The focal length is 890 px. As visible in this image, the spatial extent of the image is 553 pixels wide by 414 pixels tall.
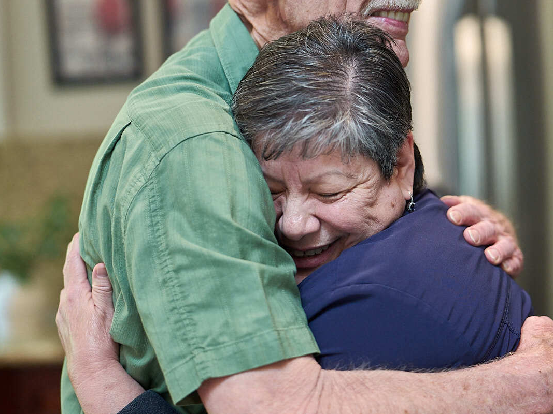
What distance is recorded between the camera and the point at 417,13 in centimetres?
233

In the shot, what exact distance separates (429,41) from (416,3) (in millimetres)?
1309

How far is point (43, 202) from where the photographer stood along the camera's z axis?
3.35 meters

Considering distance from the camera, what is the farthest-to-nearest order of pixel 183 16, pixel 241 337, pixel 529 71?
1. pixel 183 16
2. pixel 529 71
3. pixel 241 337

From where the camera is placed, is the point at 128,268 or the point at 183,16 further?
the point at 183,16

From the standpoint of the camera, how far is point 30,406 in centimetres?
278

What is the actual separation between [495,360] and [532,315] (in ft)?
0.42

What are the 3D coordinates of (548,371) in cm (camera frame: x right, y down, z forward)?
(27, 16, 86)

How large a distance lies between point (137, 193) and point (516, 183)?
1753 millimetres

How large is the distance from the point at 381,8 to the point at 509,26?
1422 mm

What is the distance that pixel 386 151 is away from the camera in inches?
34.0

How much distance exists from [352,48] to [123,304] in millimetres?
345

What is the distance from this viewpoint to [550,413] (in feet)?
2.83

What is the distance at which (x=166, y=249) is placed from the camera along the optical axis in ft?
2.60

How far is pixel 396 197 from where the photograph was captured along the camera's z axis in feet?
2.98

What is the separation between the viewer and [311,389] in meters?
0.76

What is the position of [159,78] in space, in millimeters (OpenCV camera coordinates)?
(-127, -140, 974)

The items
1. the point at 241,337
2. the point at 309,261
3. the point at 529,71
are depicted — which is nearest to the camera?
the point at 241,337

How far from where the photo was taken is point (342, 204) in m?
0.88

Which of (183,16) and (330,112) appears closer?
(330,112)

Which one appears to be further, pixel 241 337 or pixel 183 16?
pixel 183 16

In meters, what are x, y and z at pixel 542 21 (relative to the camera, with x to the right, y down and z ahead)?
(0.72, -0.50, 2.35)

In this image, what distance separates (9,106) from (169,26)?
2.12 ft
